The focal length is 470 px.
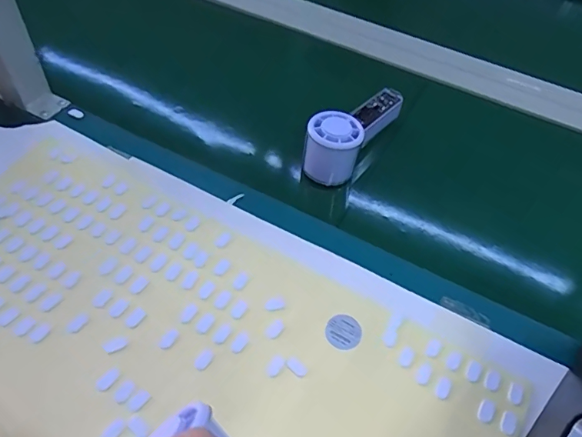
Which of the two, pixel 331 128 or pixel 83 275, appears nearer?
pixel 83 275

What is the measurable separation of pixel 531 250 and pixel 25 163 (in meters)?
0.75

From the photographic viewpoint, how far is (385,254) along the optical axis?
44.7 centimetres

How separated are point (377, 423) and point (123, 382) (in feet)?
0.64

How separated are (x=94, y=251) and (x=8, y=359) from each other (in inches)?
4.27

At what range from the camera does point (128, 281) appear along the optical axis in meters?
0.41

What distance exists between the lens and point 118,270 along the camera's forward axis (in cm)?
41.4

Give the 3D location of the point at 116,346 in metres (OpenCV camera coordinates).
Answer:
(-0.139, 0.102, 0.373)

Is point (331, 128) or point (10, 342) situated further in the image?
point (331, 128)

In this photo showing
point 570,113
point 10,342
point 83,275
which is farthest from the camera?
point 570,113

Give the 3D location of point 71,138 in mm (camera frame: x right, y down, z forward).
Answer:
(-237, -86, 509)

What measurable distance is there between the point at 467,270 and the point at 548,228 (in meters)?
0.41

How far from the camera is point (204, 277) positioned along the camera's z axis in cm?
41.7

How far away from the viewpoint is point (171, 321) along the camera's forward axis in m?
0.39

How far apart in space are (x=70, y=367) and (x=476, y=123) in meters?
0.66

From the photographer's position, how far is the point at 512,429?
351 millimetres

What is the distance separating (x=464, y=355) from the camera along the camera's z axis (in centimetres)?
38.1

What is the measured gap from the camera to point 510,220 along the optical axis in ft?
2.58

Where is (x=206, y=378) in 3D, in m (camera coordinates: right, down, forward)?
(-0.065, 0.124, 0.363)

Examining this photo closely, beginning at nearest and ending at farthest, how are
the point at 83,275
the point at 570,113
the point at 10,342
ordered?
the point at 10,342 < the point at 83,275 < the point at 570,113

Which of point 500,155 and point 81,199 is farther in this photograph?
point 500,155

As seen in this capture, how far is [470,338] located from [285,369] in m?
0.16

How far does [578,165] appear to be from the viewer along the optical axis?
77.1cm
